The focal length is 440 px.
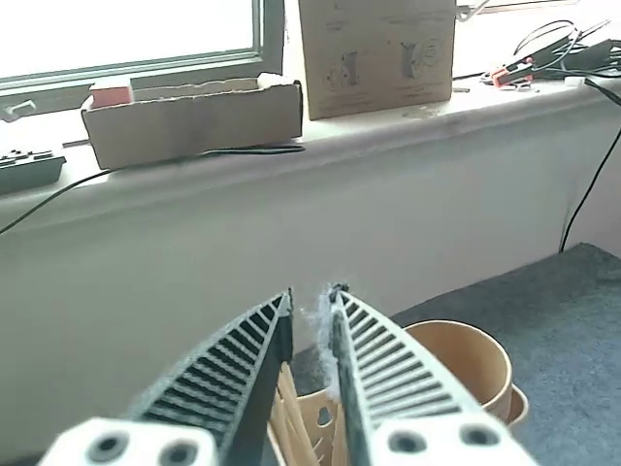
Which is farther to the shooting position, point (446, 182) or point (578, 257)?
point (578, 257)

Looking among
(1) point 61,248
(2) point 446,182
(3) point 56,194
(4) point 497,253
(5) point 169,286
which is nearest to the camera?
(3) point 56,194

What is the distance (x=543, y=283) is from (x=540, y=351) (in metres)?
0.152

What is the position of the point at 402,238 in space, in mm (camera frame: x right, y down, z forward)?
(116, 8, 552)

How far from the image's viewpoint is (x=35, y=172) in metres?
0.339

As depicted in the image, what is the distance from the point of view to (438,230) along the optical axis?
22.52 inches

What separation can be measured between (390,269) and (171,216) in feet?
0.929

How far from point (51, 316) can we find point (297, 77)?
347mm

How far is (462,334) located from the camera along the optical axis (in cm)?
27.9

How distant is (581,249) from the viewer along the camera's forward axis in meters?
0.704

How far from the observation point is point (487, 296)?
0.620 meters

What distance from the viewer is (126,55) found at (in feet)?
2.129

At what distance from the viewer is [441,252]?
0.589 meters

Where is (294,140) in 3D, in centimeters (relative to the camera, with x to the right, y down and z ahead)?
(-1.5, -8.6, 41.0)

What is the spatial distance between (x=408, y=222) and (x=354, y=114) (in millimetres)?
151

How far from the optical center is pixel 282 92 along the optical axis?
377 millimetres

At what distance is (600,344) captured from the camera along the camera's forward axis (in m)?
0.510

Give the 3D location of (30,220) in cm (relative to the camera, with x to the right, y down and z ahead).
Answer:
(-21.9, -0.8, 34.4)

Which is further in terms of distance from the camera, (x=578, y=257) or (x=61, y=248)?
(x=578, y=257)

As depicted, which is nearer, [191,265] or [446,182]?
[191,265]

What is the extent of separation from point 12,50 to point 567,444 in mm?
790

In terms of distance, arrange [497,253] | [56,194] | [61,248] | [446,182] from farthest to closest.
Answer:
[497,253], [446,182], [61,248], [56,194]

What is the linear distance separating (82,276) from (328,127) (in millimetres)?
280
